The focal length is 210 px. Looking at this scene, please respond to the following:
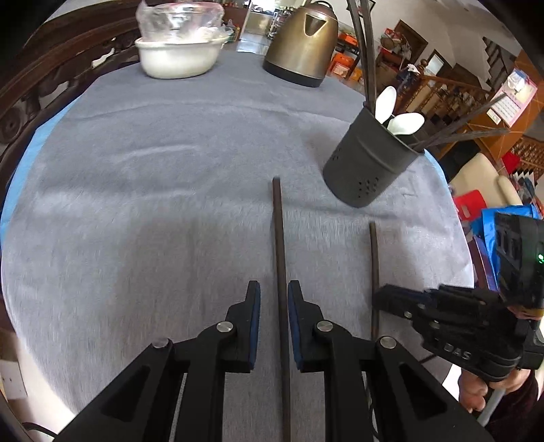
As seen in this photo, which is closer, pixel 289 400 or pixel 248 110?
pixel 289 400

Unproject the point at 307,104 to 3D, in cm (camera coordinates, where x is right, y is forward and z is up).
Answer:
(6.8, 33.6, 24.3)

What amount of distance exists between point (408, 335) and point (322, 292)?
0.12m

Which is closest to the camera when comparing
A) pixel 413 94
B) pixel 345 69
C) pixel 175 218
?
pixel 175 218

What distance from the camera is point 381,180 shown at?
0.612 feet

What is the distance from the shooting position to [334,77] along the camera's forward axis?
2600mm

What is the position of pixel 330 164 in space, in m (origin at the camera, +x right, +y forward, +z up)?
(0.069, 0.227, 0.080)

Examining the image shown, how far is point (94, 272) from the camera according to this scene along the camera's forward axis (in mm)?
116

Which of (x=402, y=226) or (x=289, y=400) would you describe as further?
(x=402, y=226)

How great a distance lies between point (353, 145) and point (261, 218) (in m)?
0.12

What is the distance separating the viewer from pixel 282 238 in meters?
0.18

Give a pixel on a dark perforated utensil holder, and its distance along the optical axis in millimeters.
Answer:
(371,163), 182 millimeters

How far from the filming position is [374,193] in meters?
0.21

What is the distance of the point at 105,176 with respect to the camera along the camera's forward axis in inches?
6.00

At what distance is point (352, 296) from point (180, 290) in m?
0.14

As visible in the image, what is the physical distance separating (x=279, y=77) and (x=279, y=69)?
0.02 metres

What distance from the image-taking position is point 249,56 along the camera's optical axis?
0.43 meters

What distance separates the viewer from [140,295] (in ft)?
0.41

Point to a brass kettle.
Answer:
(303,44)
